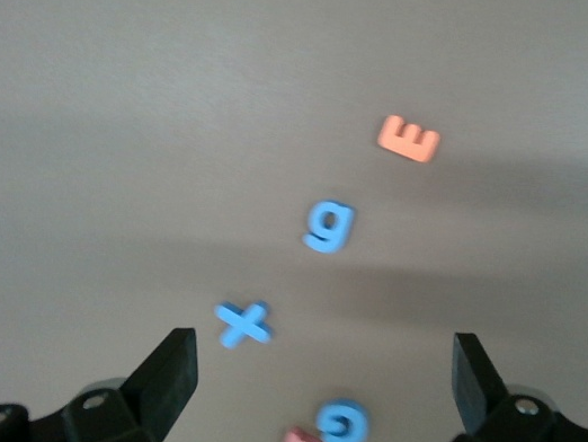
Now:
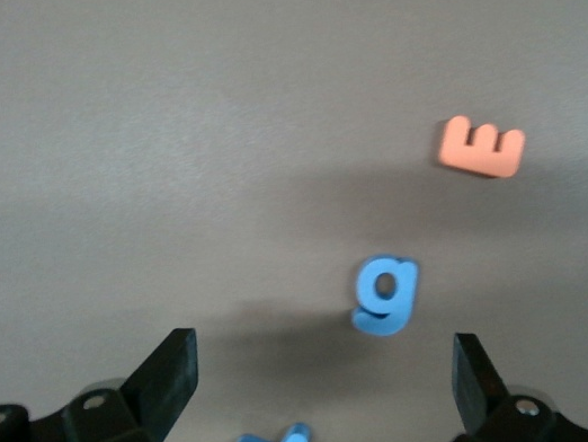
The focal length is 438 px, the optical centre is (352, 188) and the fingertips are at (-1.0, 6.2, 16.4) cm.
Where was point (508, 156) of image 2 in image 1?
[426, 148]
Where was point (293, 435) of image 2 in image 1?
[255, 307]
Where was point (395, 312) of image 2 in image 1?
[335, 239]
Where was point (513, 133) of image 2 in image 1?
[430, 133]
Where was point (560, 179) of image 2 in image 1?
[461, 169]
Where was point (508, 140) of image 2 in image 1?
[427, 137]
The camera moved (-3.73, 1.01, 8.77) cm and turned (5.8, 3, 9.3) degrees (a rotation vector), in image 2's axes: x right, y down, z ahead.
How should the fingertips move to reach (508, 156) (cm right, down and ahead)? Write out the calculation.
Match in image 1: (426, 148)
Lens distortion: small
Without the rotation = (426, 148) rotated by (-5.8, -3, -9.3) degrees = (399, 183)
Parallax in x = 399 − 508 = -109 px
Pixels from centre = 399 − 352 = 47 px
Depth = (focal length × move right − pixels from centre × move ahead) ÷ parallax = (438 × (-3.73) − 47 × 8.77) ÷ (-109) = (-1633.74 − 412.19) ÷ (-109) = -2045.93 ÷ (-109) = 18.8 cm
Right of the camera = (x − centre x) × depth ÷ focal length = (508 − 352) × 18.8 ÷ 438 = 6.7 cm
Down from the camera = (y − centre y) × depth ÷ focal length = (156 − 188) × 18.8 ÷ 438 = -1.4 cm
From the fingertips = (right, down, depth) − fingertips = (6.7, -1.4, 18.8) − (-1.0, 6.2, 16.4) = (7.7, -7.6, 2.4) cm
Is that point where the fingertips would close? no
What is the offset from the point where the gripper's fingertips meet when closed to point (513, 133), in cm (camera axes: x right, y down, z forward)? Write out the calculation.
Match in image 1: (430, 133)
Lens distortion: small
Without the rotation = (430, 133) rotated by (-5.8, -3, -9.3) degrees = (400, 168)
Parallax in x = 400 − 513 = -113 px
Pixels from centre = 400 − 352 = 48 px
Depth = (focal length × move right − pixels from centre × move ahead) ÷ parallax = (438 × (-3.73) − 48 × 8.77) ÷ (-113) = (-1633.74 − 420.96) ÷ (-113) = -2054.7 ÷ (-113) = 18.2 cm
Right of the camera = (x − centre x) × depth ÷ focal length = (513 − 352) × 18.2 ÷ 438 = 6.7 cm
Down from the camera = (y − centre y) × depth ÷ focal length = (133 − 188) × 18.2 ÷ 438 = -2.3 cm
From the fingertips = (right, down, depth) − fingertips = (6.7, -2.3, 18.2) − (-1.0, 6.2, 16.4) = (7.7, -8.5, 1.8) cm
Is that point where the fingertips would close? no
